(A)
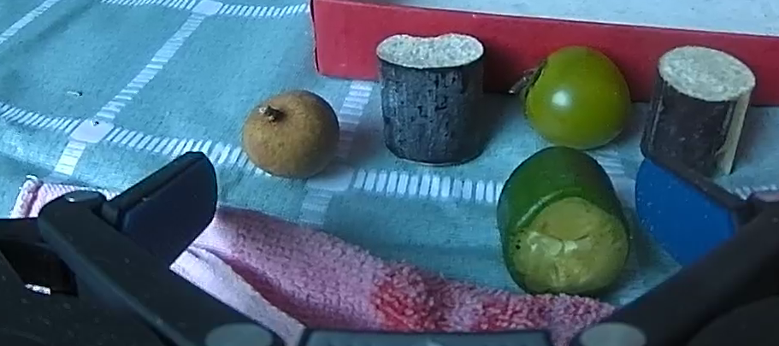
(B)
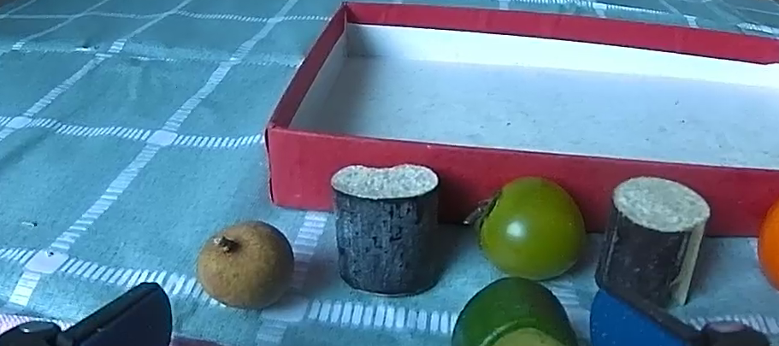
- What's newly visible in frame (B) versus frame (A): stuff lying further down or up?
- up
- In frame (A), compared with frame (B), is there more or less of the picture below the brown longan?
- more
